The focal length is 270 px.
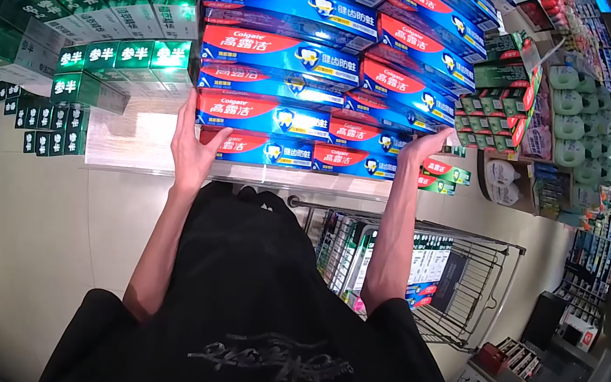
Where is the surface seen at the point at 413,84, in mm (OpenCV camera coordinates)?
(205, -193, 433)

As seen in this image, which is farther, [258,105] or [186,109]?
[258,105]

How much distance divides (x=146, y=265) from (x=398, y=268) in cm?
40.4

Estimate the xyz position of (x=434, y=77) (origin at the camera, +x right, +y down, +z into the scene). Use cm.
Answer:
(24.9, -21.1, 42.4)

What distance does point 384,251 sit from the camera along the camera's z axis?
0.432 meters

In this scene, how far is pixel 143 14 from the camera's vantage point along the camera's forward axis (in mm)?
228

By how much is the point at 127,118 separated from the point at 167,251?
0.323 metres

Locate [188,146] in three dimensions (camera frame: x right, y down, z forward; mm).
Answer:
(-172, -67, 363)

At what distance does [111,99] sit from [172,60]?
20.4cm

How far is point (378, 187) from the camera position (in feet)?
2.304

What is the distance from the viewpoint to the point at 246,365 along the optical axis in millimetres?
193

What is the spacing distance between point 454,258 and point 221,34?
126.4cm

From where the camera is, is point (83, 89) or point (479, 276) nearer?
point (83, 89)

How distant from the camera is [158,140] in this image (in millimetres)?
501

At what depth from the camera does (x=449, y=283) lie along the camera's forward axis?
108.1 centimetres

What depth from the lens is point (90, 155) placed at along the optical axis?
0.439m

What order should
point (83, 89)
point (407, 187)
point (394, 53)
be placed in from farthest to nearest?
point (407, 187) > point (394, 53) > point (83, 89)

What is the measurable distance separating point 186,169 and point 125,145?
0.773ft

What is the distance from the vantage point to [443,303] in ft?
3.562

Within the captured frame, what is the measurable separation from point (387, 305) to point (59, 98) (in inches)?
21.80

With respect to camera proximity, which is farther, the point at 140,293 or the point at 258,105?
the point at 258,105

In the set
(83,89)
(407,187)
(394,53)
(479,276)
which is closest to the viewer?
(83,89)

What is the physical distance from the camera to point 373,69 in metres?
0.401
